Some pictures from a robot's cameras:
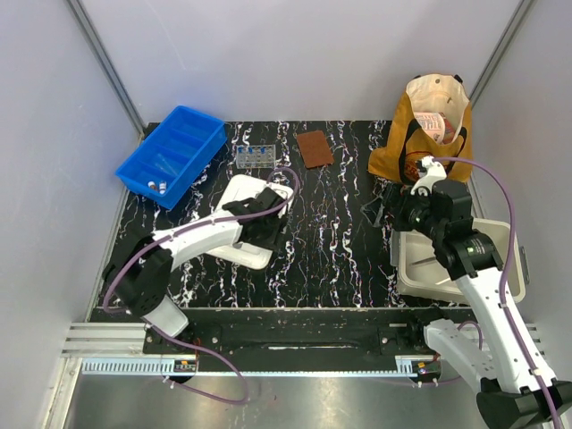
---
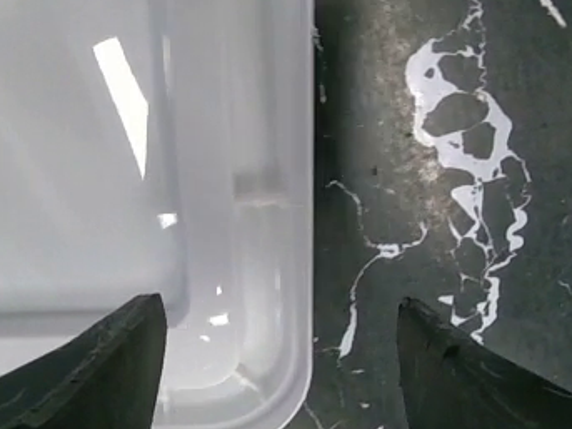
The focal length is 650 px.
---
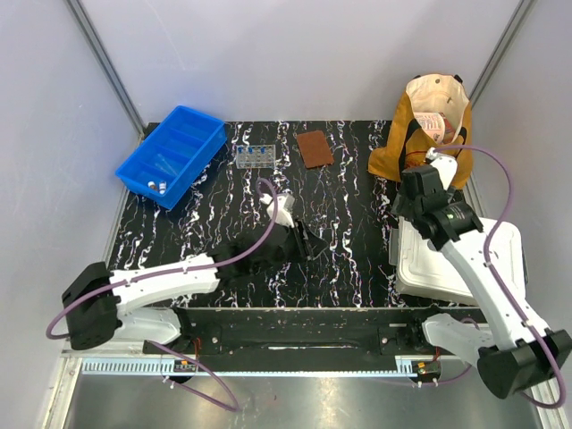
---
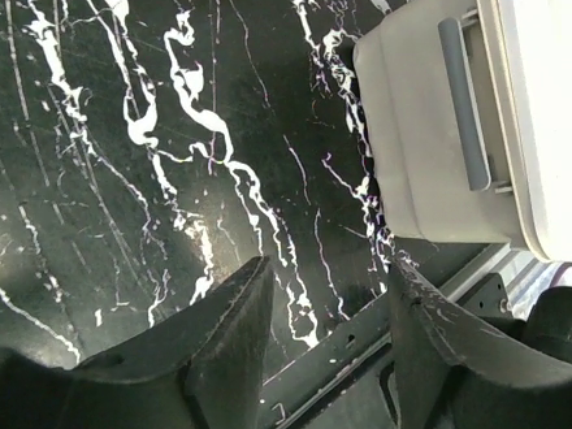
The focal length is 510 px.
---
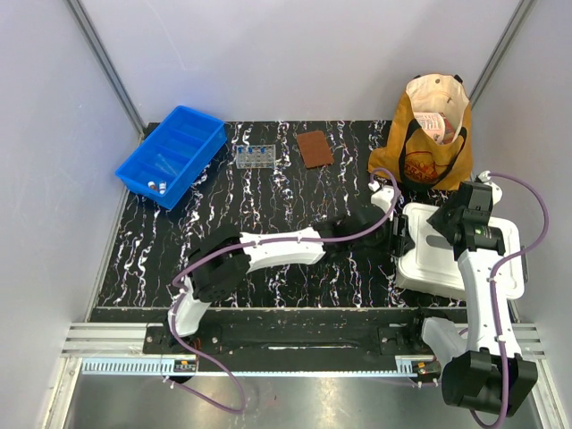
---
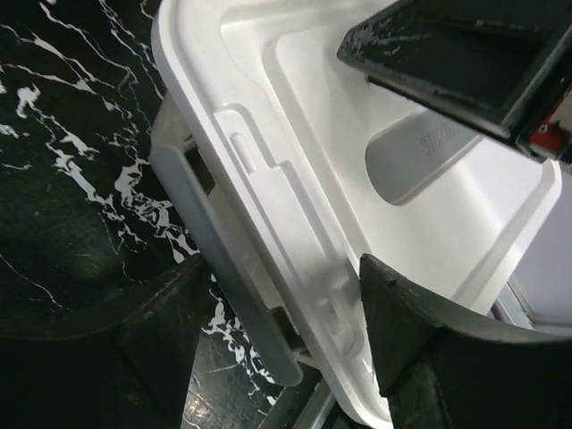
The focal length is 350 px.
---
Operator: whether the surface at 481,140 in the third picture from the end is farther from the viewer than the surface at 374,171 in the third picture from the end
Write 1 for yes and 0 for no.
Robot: 0
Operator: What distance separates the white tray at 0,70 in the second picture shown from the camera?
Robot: 16.5 centimetres
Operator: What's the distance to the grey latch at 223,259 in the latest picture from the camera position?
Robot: 13.8 centimetres
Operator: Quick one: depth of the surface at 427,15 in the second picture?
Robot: 16.7 centimetres
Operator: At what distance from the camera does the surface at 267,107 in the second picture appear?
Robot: 16.3 centimetres
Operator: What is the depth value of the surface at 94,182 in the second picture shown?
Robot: 17.8 centimetres
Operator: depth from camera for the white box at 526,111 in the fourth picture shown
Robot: 28.3 centimetres
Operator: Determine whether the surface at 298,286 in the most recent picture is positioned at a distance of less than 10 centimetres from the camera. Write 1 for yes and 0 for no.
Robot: 0
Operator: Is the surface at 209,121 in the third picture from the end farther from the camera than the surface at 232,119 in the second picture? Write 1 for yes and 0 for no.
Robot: 1
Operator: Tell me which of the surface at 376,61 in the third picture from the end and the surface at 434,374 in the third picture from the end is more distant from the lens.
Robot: the surface at 376,61 in the third picture from the end
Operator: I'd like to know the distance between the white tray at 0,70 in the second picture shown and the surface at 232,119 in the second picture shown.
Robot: 6.0 centimetres
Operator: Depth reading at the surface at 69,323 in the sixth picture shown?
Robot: 7.4 centimetres
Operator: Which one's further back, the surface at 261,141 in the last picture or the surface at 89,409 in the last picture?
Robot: the surface at 261,141 in the last picture
